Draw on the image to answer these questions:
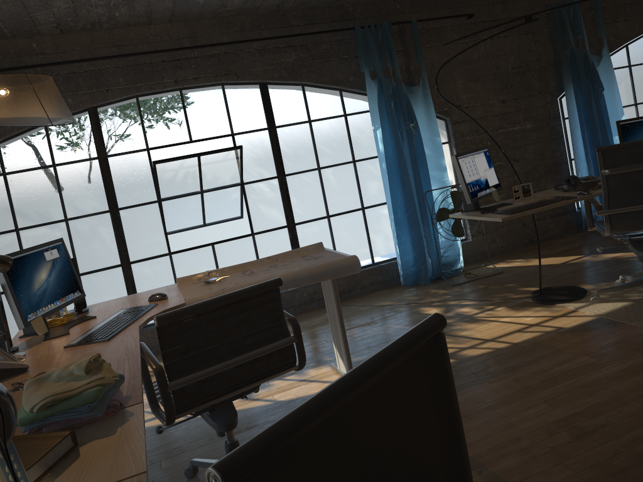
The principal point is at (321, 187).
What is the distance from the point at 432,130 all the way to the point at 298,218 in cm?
1142

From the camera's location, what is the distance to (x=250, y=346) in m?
2.05

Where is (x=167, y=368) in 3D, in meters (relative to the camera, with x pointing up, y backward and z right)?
(-0.62, -1.90, -0.53)

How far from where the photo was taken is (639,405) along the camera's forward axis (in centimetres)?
232

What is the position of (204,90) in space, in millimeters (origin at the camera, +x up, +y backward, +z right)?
(4076, -23249, -4912)

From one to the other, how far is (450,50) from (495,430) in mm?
3670

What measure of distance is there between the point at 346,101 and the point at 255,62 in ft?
42.0

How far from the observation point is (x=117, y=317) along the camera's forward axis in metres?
2.45

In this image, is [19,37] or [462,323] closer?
[462,323]

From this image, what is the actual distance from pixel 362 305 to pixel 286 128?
521 inches

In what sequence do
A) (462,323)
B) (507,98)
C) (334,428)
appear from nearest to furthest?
(334,428) < (462,323) < (507,98)

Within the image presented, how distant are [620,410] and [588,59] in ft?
13.4

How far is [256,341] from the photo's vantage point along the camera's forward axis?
2.07 meters

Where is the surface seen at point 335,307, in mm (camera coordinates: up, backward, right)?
(-666, -3056, 78)

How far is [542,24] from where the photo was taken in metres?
5.51

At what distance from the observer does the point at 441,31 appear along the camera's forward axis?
5133 mm

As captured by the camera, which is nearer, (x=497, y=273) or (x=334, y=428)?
(x=334, y=428)

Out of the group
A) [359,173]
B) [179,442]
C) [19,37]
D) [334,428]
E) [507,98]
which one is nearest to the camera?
[334,428]

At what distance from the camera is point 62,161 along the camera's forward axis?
18556 mm

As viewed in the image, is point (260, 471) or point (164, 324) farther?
point (164, 324)

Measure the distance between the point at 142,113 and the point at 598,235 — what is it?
23.5 m

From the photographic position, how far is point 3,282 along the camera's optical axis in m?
2.24

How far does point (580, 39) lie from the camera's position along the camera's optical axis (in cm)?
566
